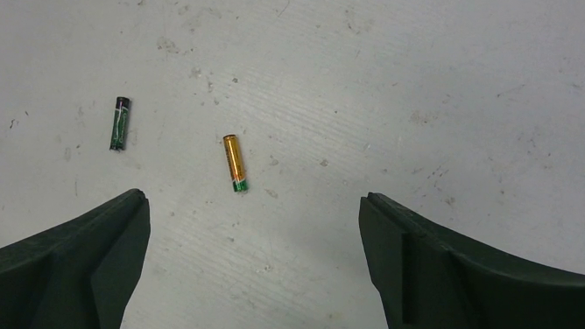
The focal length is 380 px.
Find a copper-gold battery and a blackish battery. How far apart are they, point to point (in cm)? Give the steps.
Copper-gold battery: pixel (229, 140), depth ≈ 28.6 cm
Blackish battery: pixel (123, 102), depth ≈ 30.5 cm
Gap in the image plane ≈ 9.2 cm
Depth gap = 30.5 - 28.6 = 1.9 cm
Distance = sqrt(gap in the image plane^2 + depth gap^2) = sqrt(9.2^2 + 1.9^2) = 9.4 cm
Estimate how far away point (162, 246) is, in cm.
29.3
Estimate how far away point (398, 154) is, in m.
0.272
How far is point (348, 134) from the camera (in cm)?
28.0
